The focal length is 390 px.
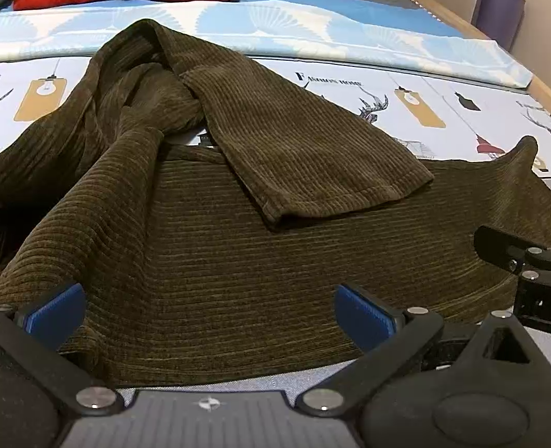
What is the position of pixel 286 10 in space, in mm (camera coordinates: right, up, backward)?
(42, 501, -818)

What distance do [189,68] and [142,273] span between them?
0.349 m

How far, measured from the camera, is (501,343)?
8.8 cm

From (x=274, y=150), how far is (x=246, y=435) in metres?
0.401

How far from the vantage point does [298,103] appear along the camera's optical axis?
19.98 inches

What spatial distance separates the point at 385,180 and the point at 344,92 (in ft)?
0.792

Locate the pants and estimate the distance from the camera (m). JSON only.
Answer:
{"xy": [202, 260], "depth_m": 0.330}

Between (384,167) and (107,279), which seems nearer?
(107,279)

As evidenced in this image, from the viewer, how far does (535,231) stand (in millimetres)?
466

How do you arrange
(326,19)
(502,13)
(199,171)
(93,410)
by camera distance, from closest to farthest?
(93,410)
(199,171)
(326,19)
(502,13)

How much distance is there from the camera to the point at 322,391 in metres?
0.066

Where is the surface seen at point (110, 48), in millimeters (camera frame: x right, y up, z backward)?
(-239, 262, -492)

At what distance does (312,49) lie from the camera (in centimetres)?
69.8

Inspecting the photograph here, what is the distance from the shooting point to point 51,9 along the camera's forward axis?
66.8 cm

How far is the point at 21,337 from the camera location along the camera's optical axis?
71 millimetres

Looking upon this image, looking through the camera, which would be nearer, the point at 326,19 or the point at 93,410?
the point at 93,410

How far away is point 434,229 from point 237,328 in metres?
0.254

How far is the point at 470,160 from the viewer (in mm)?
558
